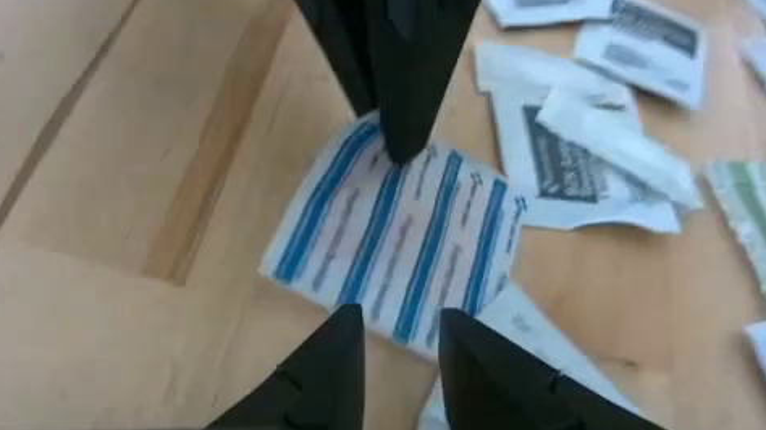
Operator: In which horizontal direction in the image must the white antiseptic packet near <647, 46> be moved to line up with the gripper?
Robot: Left.
Operator: For the gripper to back away from the white antiseptic packet, is the correct image-space direction up or down?
Robot: Down.
Operator: Taking the white antiseptic packet as the reference point, is the striped strip near <492, 217> to the right or to the left in the picture?
Robot: Left.
Operator: With the white antiseptic packet as the reference, is the blue-striped strip near <409, 314> to its left or right in the image?
Robot: Left.
Operator: Picture the gripper moving 9 cm forward the way it points: would its fingertips end up past the striped strip near <492, 217>? Return a boolean.
Robot: True
Operator: is the white antiseptic packet closer to the camera than the blue-striped strip near <409, 314> or farther? one word please
Robot: Farther.
